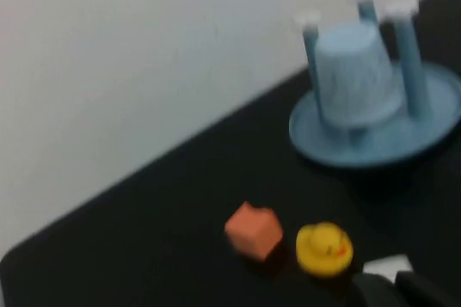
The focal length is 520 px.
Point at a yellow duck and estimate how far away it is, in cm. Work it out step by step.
Position in the image: (323, 247)
Edges: (296, 250), (353, 250)
Size in pixels = 353 − 296 = 57 px
True size ≈ 5.2 cm
Depth = focal length × true size ÷ size in pixels = 520 × 5.2 ÷ 57 = 47.4 cm
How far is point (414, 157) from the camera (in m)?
0.543
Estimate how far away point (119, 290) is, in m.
0.570
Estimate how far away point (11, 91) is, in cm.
62.3
